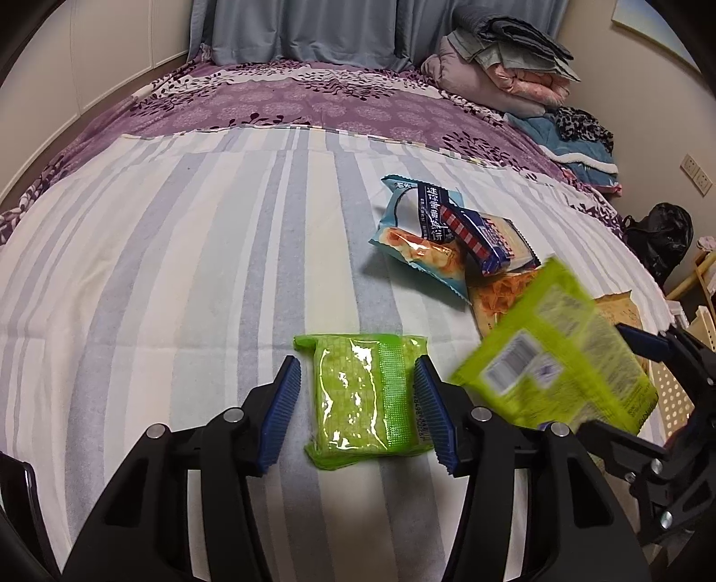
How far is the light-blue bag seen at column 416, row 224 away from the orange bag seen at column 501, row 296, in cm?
Somewhere around 8.0cm.
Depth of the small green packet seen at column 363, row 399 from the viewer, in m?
Approximately 0.119m.
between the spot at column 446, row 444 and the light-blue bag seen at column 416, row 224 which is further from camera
That would be the light-blue bag seen at column 416, row 224.
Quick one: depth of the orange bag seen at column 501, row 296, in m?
It's about 0.171m away.
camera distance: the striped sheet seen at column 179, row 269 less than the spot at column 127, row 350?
no
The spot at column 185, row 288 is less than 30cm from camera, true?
yes
